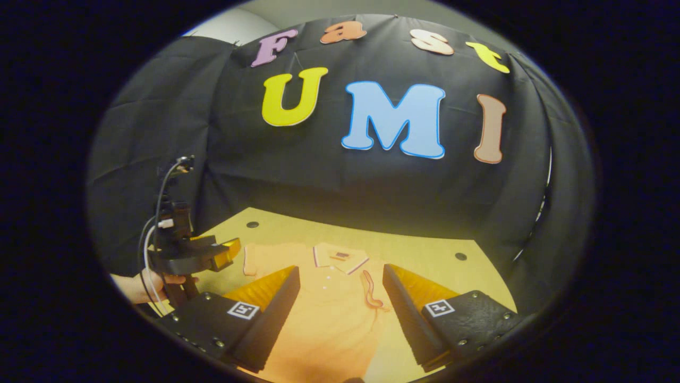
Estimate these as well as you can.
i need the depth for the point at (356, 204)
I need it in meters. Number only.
0.642
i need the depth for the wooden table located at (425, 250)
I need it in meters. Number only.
0.538
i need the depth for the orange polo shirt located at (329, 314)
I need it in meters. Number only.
0.285
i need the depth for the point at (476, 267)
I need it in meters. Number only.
0.403
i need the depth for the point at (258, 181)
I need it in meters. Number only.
0.704
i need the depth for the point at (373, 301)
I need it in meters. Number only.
0.313
